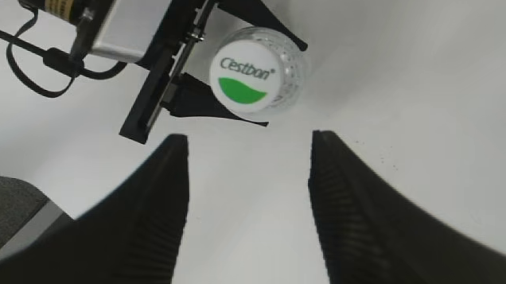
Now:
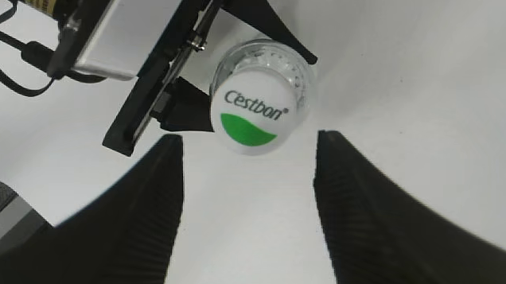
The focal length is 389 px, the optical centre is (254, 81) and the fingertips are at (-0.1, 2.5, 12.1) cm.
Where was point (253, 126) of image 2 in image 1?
[247, 87]
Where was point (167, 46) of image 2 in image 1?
[169, 38]
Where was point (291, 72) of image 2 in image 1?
[287, 62]
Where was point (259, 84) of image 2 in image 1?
[249, 51]
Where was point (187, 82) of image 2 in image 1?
[192, 77]
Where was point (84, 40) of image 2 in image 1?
[98, 25]
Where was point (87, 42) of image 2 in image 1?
[101, 26]
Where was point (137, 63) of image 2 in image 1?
[144, 45]
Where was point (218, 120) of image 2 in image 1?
[217, 85]
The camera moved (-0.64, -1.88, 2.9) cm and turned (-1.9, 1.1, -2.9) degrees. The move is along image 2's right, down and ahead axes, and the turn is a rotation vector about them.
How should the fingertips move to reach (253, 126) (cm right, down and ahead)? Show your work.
Match in image 1: (247, 87)
Lens distortion: small
Corrected for the turn = (247, 87) rotated by (1.9, -1.1, 2.9) degrees = (240, 74)
Parallax in y = 74 - 126 = -52 px
Pixels from centre = 74 - 81 = -7 px
Depth = (focal length * move down - pixels from centre * move ahead) / parallax = (389 * (-1.88) - (-7) * 2.9) / (-52) = (-731.32 - (-20.3)) / (-52) = -711.02 / (-52) = 13.7 cm
Right of the camera = (x - centre x) * depth / focal length = (253 - 254) * 13.7 / 389 = 0.0 cm
Down from the camera = (y - centre y) * depth / focal length = (126 - 81) * 13.7 / 389 = 1.6 cm
From the fingertips = (right, down, depth) - fingertips = (0.0, 1.6, 13.7) - (-0.1, 2.5, 12.1) = (0.1, -0.9, 1.6) cm
Between the fingers? no
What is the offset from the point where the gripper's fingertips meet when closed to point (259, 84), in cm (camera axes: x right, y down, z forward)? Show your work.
Match in image 1: (249, 51)
Lens distortion: small
Corrected for the turn = (249, 51) rotated by (1.9, -1.1, 2.9) degrees = (243, 38)
Parallax in y = 38 - 84 = -46 px
Pixels from centre = 38 - 81 = -43 px
Depth = (focal length * move down - pixels from centre * move ahead) / parallax = (389 * (-1.88) - (-43) * 2.9) / (-46) = (-731.32 - (-124.7)) / (-46) = -606.62 / (-46) = 13.2 cm
Right of the camera = (x - centre x) * depth / focal length = (259 - 254) * 13.2 / 389 = 0.2 cm
Down from the camera = (y - centre y) * depth / focal length = (84 - 81) * 13.2 / 389 = 0.1 cm
From the fingertips = (right, down, depth) - fingertips = (0.2, 0.1, 13.2) - (-0.1, 2.5, 12.1) = (0.3, -2.4, 1.1) cm
Between the fingers? no
